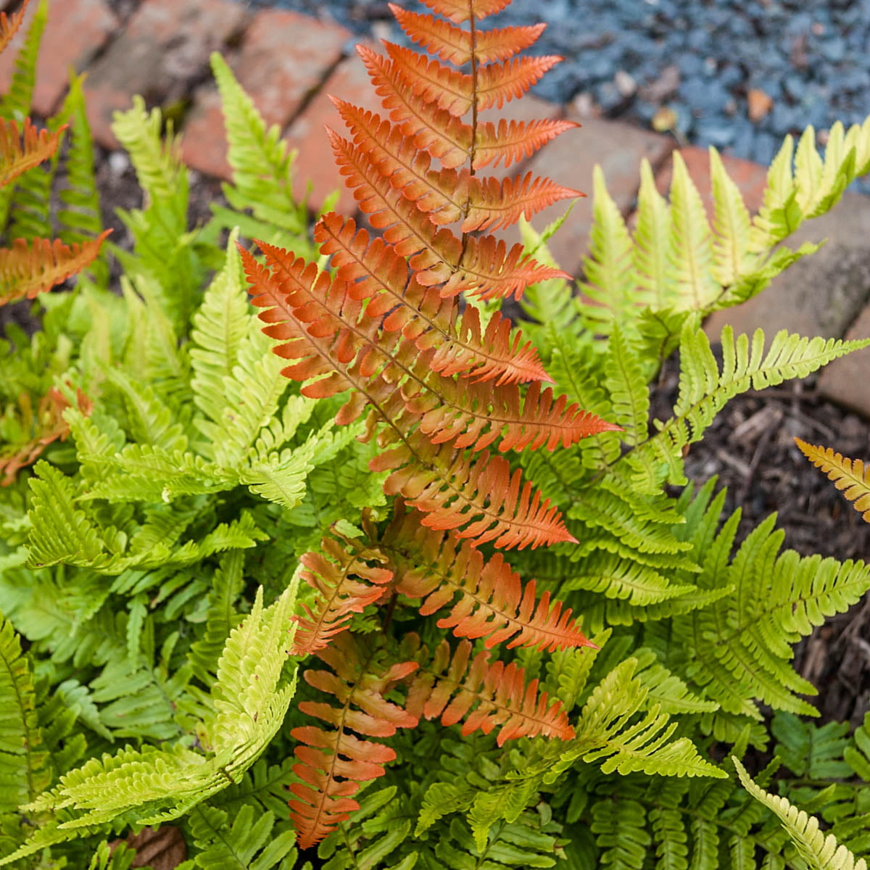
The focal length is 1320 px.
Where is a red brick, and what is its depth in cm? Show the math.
Location: (267, 81)
Endpoints: (185, 159), (322, 23)
Apparent size = √((322 - 185)² + (159 - 23)²) = 193 px
Real size ≈ 17.0 cm
Depth = focal length · real size / apparent size = 1320 · 17.0 / 193 = 116.3 cm
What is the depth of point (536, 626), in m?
0.638
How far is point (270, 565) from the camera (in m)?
0.762
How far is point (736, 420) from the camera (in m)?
0.956
